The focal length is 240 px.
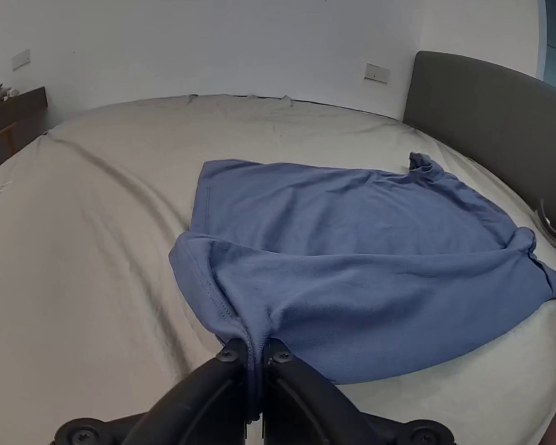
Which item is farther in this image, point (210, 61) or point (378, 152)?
point (210, 61)

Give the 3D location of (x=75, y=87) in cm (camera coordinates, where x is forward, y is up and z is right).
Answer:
(87.4, 80.4, -111.3)

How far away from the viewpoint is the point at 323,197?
1.143 feet

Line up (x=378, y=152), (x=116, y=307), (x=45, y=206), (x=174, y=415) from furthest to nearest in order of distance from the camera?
1. (x=378, y=152)
2. (x=45, y=206)
3. (x=116, y=307)
4. (x=174, y=415)

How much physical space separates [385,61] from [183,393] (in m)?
1.632

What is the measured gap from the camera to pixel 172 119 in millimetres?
686

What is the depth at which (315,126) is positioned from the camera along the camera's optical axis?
73.4 centimetres

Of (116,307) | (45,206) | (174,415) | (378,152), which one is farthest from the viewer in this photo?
(378,152)

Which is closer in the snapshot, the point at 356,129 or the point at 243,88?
the point at 356,129

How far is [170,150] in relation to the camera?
459mm

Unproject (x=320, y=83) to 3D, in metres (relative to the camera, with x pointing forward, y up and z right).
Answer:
(1.192, 0.784, 0.255)

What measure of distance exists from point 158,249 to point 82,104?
1.415 metres

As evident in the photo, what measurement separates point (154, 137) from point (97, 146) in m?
0.163

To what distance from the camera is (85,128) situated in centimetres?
63.2

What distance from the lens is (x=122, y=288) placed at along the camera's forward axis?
0.187m

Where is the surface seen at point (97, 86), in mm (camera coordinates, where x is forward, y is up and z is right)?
(922, 785, -965)

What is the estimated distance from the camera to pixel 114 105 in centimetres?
96.1

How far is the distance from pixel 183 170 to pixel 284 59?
3.497 feet

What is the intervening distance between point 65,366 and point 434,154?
105.5 cm

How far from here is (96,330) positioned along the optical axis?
0.148m

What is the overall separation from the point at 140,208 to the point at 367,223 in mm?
310

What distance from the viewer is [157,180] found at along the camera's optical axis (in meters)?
0.351

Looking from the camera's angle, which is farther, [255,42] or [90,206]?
[255,42]
